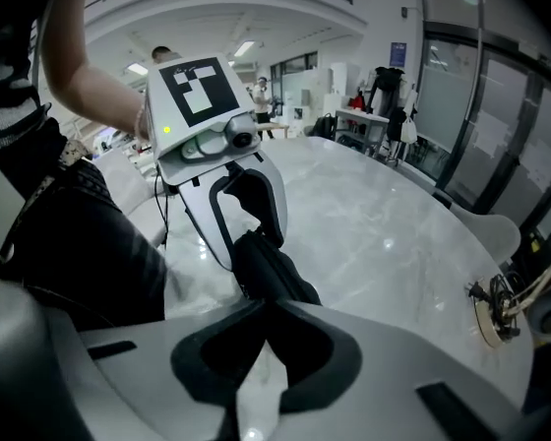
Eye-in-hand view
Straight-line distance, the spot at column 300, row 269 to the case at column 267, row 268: 8.8cm.
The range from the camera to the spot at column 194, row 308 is 15.7cm.
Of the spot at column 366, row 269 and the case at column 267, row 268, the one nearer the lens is the case at column 267, row 268.
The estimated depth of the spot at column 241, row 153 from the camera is 14.0cm.
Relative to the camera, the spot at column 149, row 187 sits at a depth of 94.5cm.
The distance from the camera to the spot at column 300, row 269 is 19.5cm.
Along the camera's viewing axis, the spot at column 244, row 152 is 14.1cm out.
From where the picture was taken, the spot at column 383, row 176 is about 39.0cm away.
